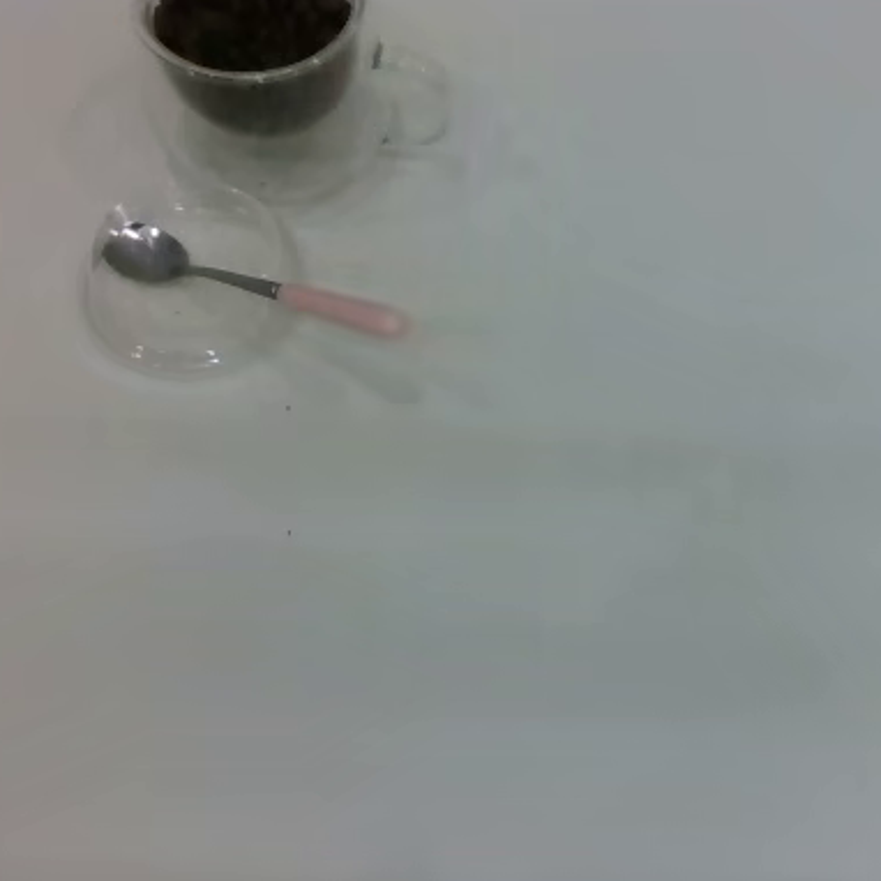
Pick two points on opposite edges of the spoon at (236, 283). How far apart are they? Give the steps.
Actual size ~ 12.2 cm
Edges: (104, 239), (393, 336)
Size in pixels = sqrt((393 - 104)**2 + (336 - 239)**2) = 305 px
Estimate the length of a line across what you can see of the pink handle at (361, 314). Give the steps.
Actual size ~ 5.3 cm
Edges: (279, 291), (407, 328)
Size in pixels = sqrt((407 - 279)**2 + (328 - 291)**2) = 133 px
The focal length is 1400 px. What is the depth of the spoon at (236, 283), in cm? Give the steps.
Depth = focal length * actual size / size in pixels = 1400 * 12.2 / 305 = 56.0 cm
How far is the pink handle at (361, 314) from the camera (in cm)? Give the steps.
Depth = focal length * actual size / size in pixels = 1400 * 5.3 / 133 = 55.8 cm
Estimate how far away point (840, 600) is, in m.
0.51
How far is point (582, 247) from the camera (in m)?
0.58
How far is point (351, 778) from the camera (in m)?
0.47
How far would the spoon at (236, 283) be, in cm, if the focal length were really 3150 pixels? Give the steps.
Depth = focal length * actual size / size in pixels = 3150 * 12.2 / 305 = 126.0 cm
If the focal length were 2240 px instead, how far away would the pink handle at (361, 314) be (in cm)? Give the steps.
Depth = focal length * actual size / size in pixels = 2240 * 5.3 / 133 = 89.3 cm
